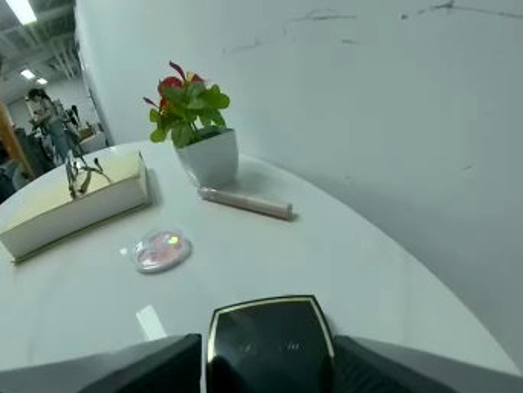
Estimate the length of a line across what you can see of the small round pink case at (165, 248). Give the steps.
Physical span ~ 5.6 cm
Opposite edges: (134, 264), (185, 239)
Apparent span = sqrt((185 - 134)**2 + (264 - 239)**2) = 57 px
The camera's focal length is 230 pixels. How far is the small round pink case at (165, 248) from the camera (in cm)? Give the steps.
Depth = focal length * physical span / apparent span = 230 * 5.6 / 57 = 22.6 cm
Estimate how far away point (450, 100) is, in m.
0.13
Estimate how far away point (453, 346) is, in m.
0.11
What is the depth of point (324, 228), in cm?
21.0
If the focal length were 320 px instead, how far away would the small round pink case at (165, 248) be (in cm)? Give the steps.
Depth = focal length * physical span / apparent span = 320 * 5.6 / 57 = 31.4 cm
